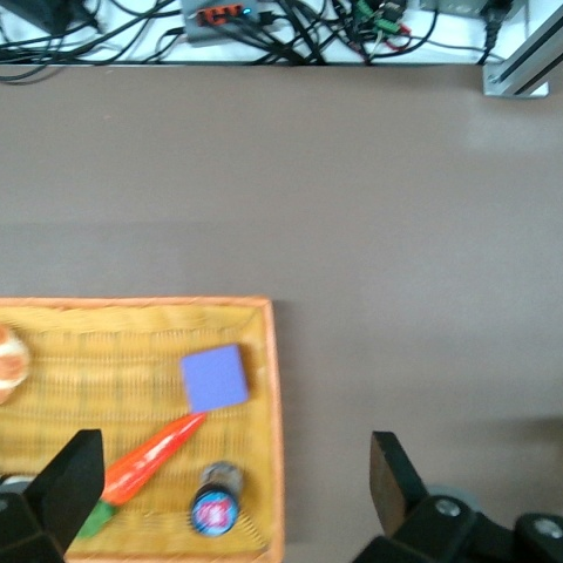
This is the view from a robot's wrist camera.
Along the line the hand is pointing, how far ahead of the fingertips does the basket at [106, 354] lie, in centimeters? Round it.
38 cm
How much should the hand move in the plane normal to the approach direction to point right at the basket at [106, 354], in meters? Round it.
0.18 m left, then 0.05 m down
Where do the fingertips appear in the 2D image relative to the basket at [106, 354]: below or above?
below
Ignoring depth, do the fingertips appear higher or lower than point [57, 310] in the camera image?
lower
